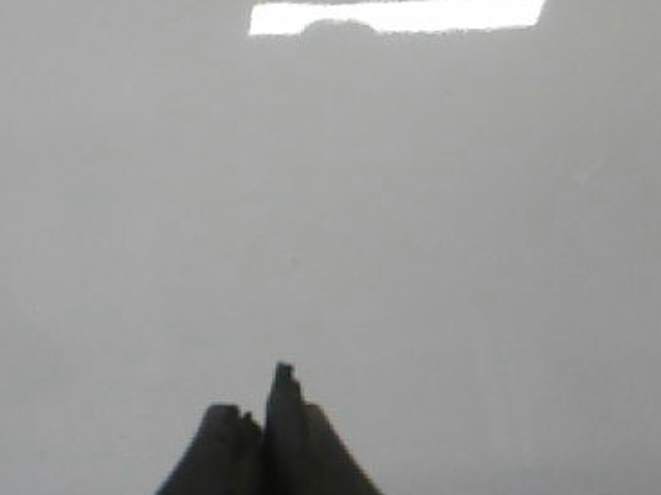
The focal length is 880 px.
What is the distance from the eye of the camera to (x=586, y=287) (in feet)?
1.26

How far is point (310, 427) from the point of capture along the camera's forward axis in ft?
0.36

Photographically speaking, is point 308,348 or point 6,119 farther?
point 308,348

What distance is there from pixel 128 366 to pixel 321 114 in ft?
0.43

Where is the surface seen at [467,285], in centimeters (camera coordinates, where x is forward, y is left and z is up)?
(37.5, -5.7, -1.6)

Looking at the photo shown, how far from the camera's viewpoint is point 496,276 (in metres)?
0.38

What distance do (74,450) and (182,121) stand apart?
0.14m

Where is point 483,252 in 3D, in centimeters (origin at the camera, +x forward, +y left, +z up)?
(37.4, -6.4, -0.2)

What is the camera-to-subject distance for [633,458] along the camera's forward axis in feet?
1.30

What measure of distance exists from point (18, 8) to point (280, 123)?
0.355ft

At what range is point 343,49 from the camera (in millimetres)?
352

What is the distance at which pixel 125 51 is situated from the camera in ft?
1.11

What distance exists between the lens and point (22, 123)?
1.107ft

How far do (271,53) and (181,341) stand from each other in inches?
4.80

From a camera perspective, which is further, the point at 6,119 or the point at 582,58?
the point at 582,58

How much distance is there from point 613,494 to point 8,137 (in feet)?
0.98

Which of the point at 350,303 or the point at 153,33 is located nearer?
the point at 153,33

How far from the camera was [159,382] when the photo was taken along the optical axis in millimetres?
362

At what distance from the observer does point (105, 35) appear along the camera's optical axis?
33.7cm

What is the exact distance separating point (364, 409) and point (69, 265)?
5.41 inches

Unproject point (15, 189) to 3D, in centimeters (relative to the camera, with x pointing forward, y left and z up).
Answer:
(34.1, 12.4, 2.3)
